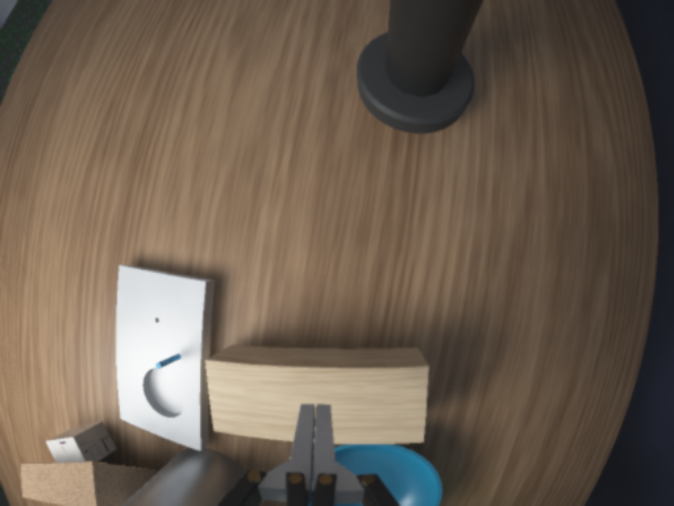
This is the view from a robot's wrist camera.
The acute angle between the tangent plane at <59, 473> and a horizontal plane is 34°.
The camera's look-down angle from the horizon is 84°.
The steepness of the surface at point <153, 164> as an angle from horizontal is 0°.
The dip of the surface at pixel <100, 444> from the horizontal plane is 90°.
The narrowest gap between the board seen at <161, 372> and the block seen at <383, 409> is 1.9 centimetres.
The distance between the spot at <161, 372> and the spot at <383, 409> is 18.3 centimetres.
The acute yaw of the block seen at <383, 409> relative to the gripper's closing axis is 1°.
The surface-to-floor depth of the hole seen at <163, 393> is 1.0 centimetres.
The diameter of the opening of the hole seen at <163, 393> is 4.4 centimetres.
